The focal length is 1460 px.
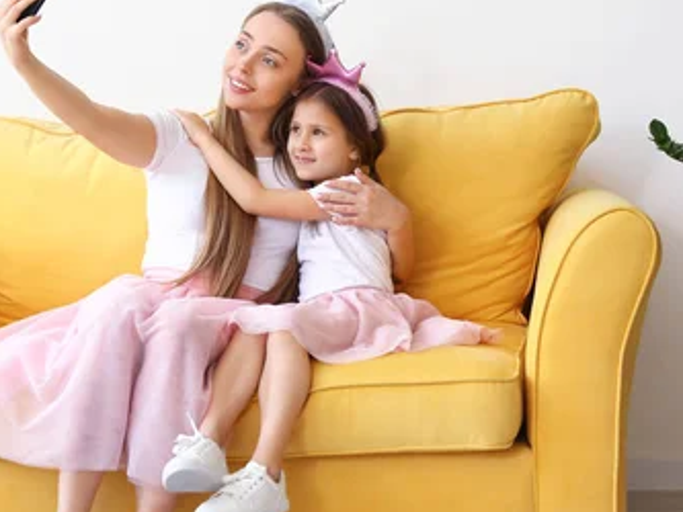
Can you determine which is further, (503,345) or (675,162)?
(675,162)

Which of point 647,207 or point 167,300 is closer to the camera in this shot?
point 167,300

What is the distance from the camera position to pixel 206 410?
2.35 m

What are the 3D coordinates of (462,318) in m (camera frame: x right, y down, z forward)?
(0.24, 0.12, 2.86)

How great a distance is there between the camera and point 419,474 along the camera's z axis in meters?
2.39

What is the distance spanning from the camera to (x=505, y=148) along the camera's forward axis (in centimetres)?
288

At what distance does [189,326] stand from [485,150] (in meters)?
0.80

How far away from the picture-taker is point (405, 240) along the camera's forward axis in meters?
2.74

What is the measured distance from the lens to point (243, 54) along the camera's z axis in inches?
108

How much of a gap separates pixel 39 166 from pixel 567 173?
3.47ft

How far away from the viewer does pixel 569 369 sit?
2.38 metres

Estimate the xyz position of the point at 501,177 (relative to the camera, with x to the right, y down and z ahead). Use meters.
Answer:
(0.31, -0.16, 2.87)

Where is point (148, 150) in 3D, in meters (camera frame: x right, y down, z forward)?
(-0.36, -0.20, 2.70)

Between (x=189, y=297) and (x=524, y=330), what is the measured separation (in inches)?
25.9

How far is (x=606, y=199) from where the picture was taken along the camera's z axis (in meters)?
2.52

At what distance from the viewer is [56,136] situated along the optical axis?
2.98 m

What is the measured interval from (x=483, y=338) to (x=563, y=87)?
0.83 meters

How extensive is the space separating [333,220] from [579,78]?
0.80 metres

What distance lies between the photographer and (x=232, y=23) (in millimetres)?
3224

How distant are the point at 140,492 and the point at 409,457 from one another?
1.45ft

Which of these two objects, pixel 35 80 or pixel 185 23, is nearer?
pixel 35 80
